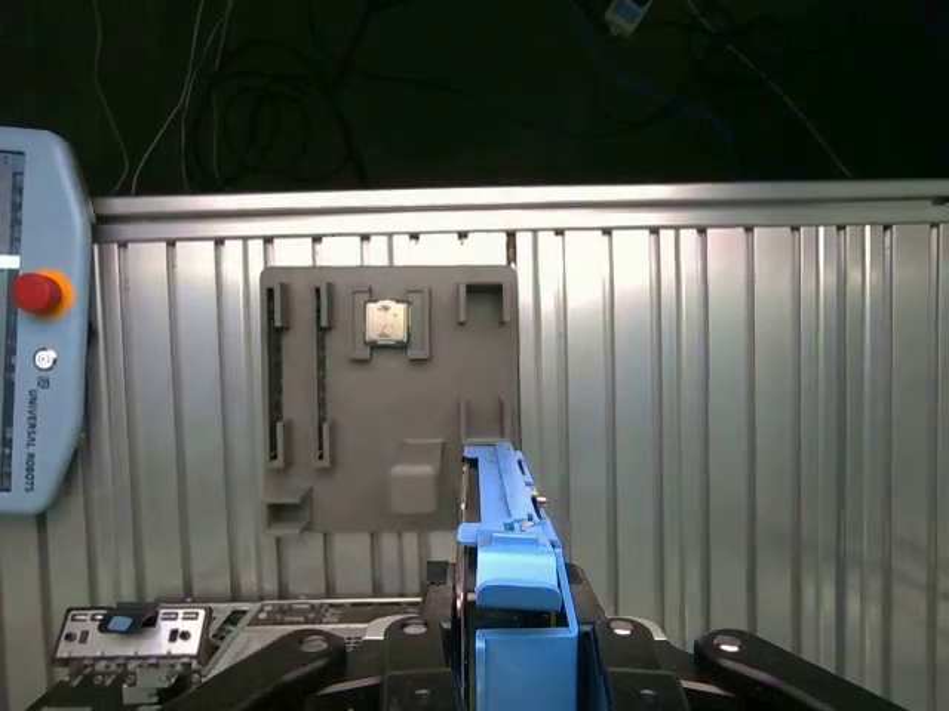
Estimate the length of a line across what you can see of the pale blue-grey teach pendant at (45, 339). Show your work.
Physical span: about 29.1 cm
Endpoints: (45, 132), (45, 510)
Span in pixels = 510 - 132 = 378 px
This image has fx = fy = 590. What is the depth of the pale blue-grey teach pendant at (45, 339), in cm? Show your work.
Depth = focal length * physical span / span in pixels = 590 * 29.1 / 378 = 45.4 cm
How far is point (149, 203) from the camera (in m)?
0.475
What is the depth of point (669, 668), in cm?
10.6
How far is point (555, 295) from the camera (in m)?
0.488
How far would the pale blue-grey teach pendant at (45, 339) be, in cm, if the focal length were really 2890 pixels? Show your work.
Depth = focal length * physical span / span in pixels = 2890 * 29.1 / 378 = 222.5 cm
